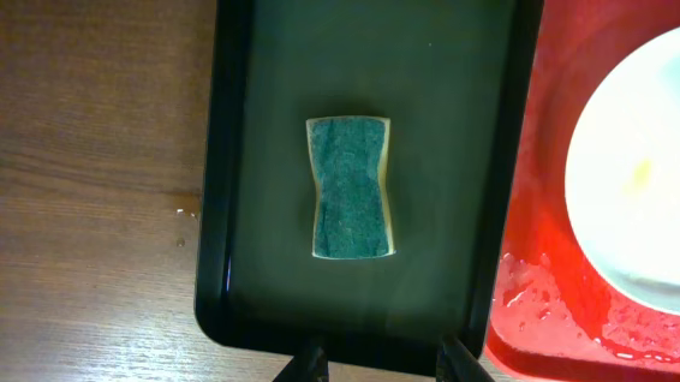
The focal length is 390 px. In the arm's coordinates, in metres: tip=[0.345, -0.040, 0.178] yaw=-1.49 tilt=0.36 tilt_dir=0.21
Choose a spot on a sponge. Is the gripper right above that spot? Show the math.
Sponge: pixel (350, 185)
Going straight down, the gripper lands at: (396, 243)
Gap right in the image ≈ -0.030 m
Gap up in the image ≈ 0.039 m
Image right, in the arm's axes = (cos(yaw), sin(yaw)) = (cos(-1.49), sin(-1.49)) = (0.081, -0.997)
Image up, in the arm's axes = (-sin(yaw), cos(yaw)) = (0.997, 0.081)
Move = gap right × image right + gap up × image up = -0.030 × (0.081, -0.997) + 0.039 × (0.997, 0.081) = (0.036, 0.033) m
Target = tip + move = (0.345, -0.040) + (0.036, 0.033) = (0.381, -0.007) m
Distance to move = √(0.036² + 0.033²) = 0.049 m
Lined up (within 0.02 m)? 0.049 ≥ 0.02, so no
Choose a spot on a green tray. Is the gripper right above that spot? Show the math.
Green tray: pixel (222, 180)
Going straight down, the gripper lands at: (396, 243)
Gap right in the image ≈ -0.117 m
Gap up in the image ≈ 0.041 m
Image right, in the arm's axes = (cos(yaw), sin(yaw)) = (cos(-1.49), sin(-1.49)) = (0.081, -0.997)
Image up, in the arm's axes = (-sin(yaw), cos(yaw)) = (0.997, 0.081)
Move = gap right × image right + gap up × image up = -0.117 × (0.081, -0.997) + 0.041 × (0.997, 0.081) = (0.031, 0.120) m
Target = tip + move = (0.345, -0.040) + (0.031, 0.120) = (0.376, 0.080) m
Distance to move = √(0.031² + 0.120²) = 0.124 m
Lined up (within 0.02 m)? 0.124 ≥ 0.02, so no
